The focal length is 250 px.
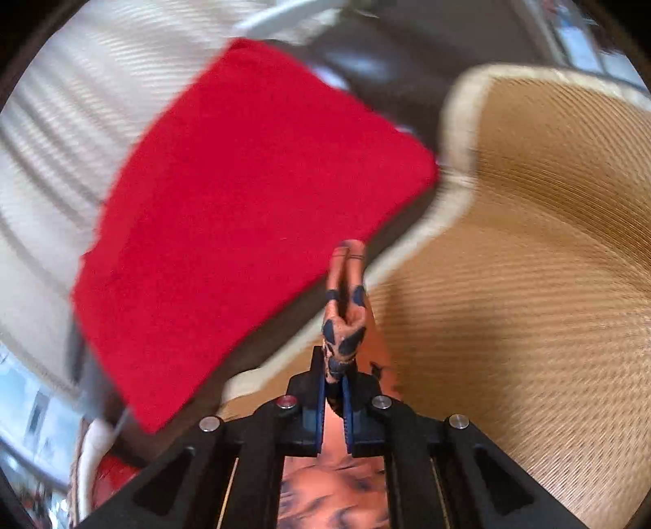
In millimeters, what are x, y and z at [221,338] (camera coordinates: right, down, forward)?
(-192, 102, 416)

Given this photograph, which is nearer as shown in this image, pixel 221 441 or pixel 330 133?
pixel 221 441

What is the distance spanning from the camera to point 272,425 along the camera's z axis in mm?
66

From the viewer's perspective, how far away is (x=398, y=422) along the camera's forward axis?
6.5 cm

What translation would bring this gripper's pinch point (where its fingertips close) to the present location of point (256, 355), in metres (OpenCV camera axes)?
(-0.126, 0.093, 0.285)

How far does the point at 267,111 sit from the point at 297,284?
0.992 ft

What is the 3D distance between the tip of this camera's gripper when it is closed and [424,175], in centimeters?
35.4

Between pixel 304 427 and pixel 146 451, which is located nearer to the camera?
pixel 304 427

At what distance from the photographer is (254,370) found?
406 millimetres

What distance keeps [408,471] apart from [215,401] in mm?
503

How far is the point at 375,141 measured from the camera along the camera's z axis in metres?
0.362

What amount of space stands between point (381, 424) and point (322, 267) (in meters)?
0.328

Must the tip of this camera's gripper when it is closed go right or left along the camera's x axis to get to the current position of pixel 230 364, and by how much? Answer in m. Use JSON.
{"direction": "left", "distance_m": 0.180}

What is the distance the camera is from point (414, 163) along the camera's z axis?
365 mm

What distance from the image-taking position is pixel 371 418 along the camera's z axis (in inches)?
2.83

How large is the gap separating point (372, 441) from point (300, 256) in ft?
1.120

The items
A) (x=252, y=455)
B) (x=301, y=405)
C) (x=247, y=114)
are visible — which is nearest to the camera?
(x=252, y=455)

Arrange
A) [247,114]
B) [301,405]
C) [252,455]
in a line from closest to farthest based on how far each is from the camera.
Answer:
[252,455]
[301,405]
[247,114]

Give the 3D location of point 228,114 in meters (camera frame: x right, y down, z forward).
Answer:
(-0.174, -0.293, 0.345)

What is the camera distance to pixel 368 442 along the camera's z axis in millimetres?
63

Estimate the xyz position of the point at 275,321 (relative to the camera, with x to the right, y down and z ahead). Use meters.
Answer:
(-0.086, 0.065, 0.405)

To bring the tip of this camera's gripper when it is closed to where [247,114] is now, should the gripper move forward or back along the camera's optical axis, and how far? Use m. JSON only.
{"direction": "forward", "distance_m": 0.217}

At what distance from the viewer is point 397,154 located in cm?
36.4

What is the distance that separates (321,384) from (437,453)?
0.050m

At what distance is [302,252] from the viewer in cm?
38.7

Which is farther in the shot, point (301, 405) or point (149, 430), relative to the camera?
point (149, 430)

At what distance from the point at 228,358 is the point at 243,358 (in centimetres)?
3.3
